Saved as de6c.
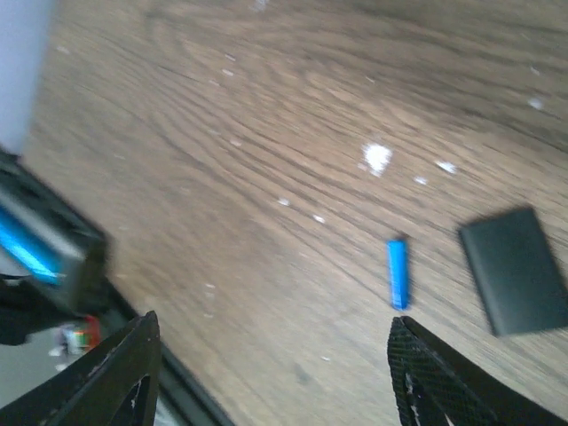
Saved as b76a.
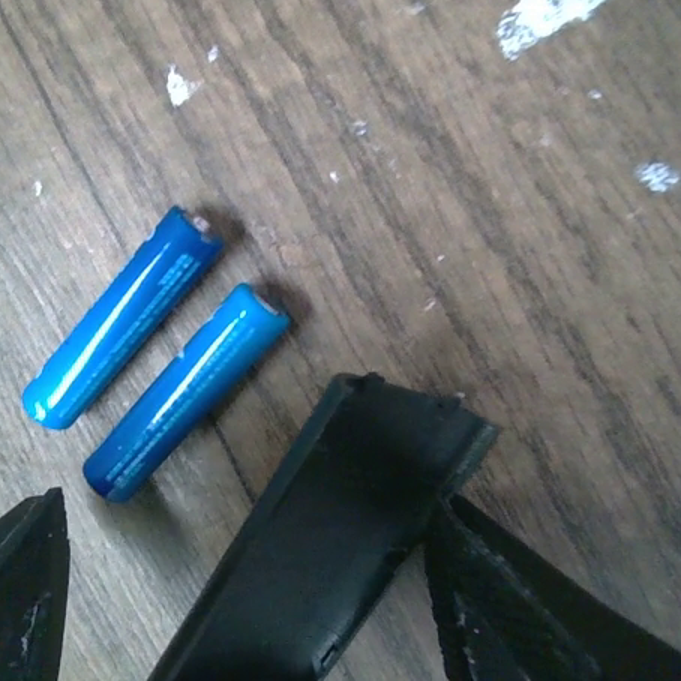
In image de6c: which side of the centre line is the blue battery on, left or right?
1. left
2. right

2

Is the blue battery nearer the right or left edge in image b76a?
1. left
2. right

1

